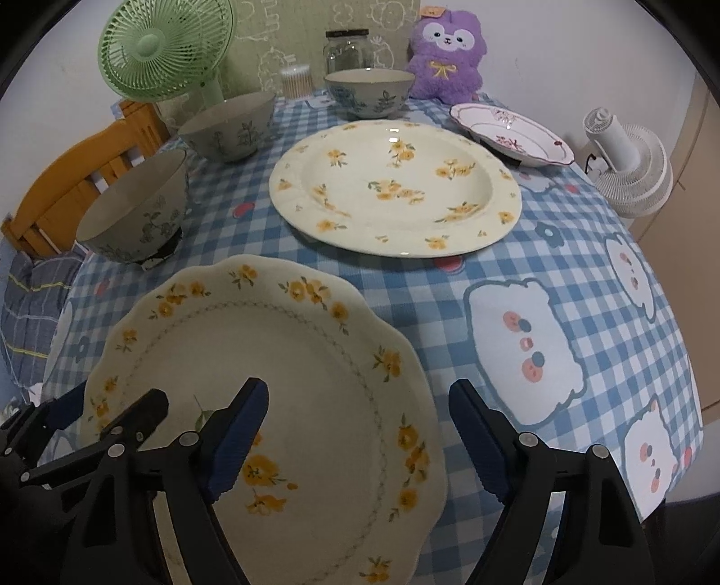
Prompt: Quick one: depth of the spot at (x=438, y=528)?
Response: 105 millimeters.

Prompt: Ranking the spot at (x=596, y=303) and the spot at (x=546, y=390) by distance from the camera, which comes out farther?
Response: The spot at (x=596, y=303).

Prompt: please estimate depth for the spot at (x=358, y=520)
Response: 99 millimeters.

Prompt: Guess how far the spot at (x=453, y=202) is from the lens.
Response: 209 millimeters.

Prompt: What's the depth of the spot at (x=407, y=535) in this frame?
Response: 82 millimeters.

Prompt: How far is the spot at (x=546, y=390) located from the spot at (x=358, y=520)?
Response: 131 millimeters.

